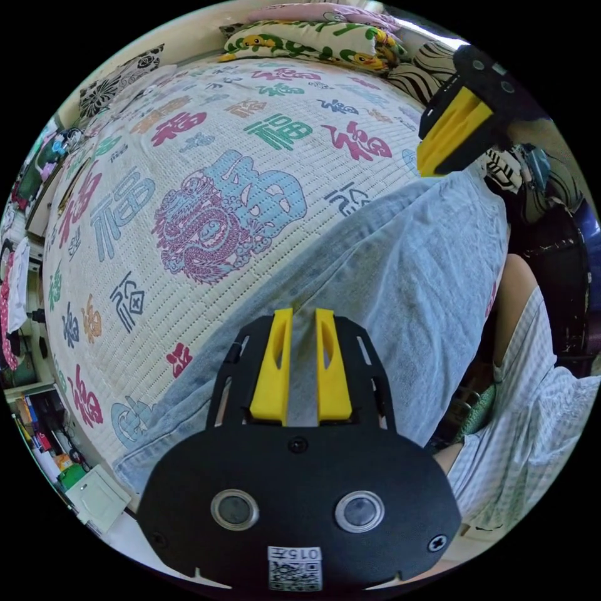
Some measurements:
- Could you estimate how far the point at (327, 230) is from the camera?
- 7.5 inches.
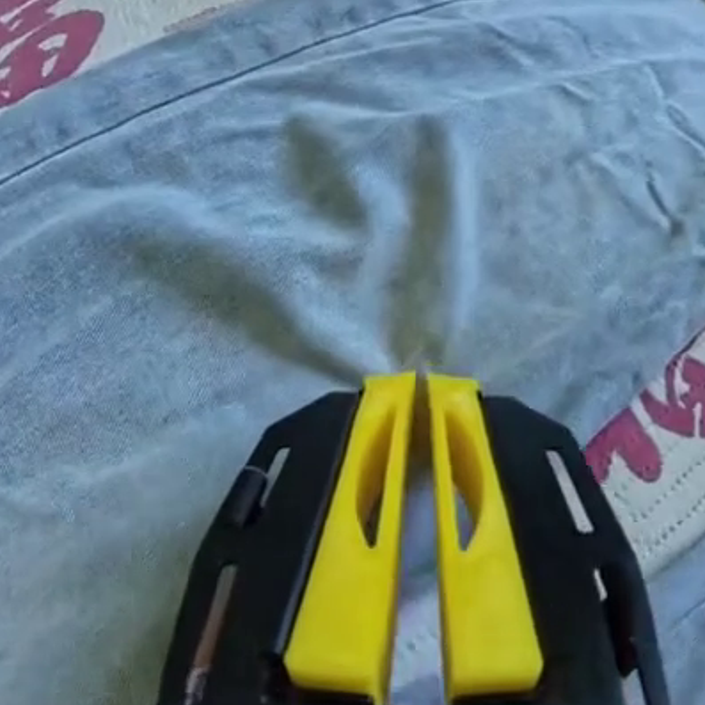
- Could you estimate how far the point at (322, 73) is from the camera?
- 8.7 inches.
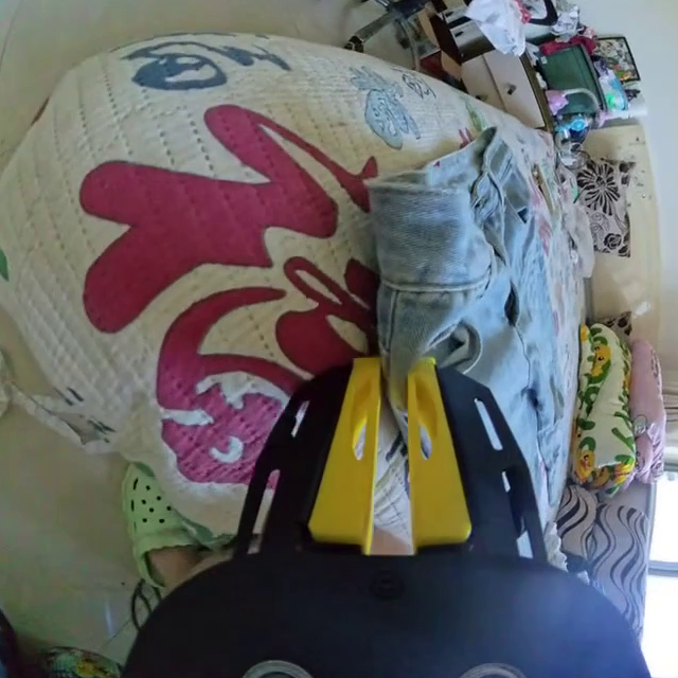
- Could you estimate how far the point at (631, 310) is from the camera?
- 61.4 inches.
